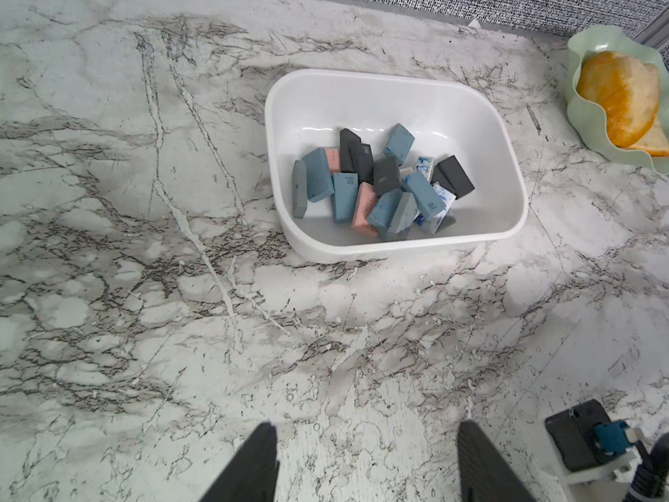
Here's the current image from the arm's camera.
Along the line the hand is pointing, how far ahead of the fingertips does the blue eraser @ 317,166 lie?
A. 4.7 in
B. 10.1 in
B
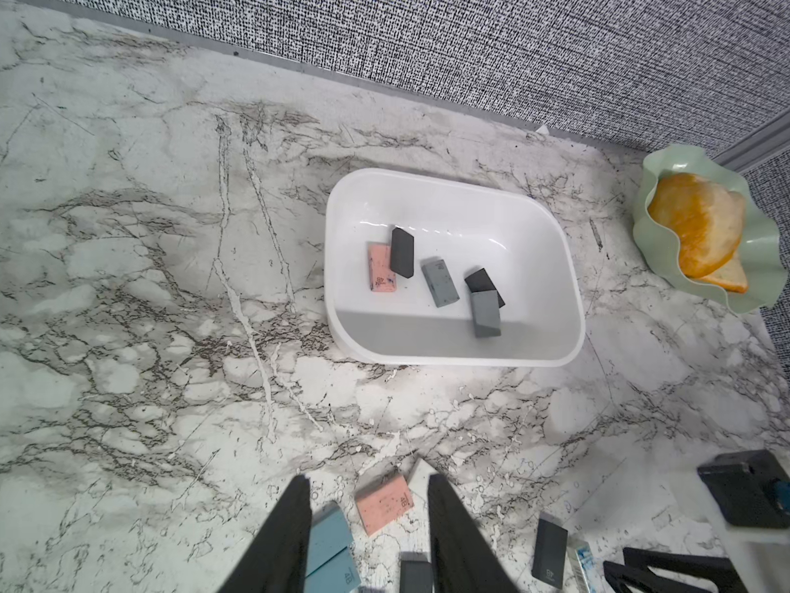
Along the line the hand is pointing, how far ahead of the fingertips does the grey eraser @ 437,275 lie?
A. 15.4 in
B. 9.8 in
B
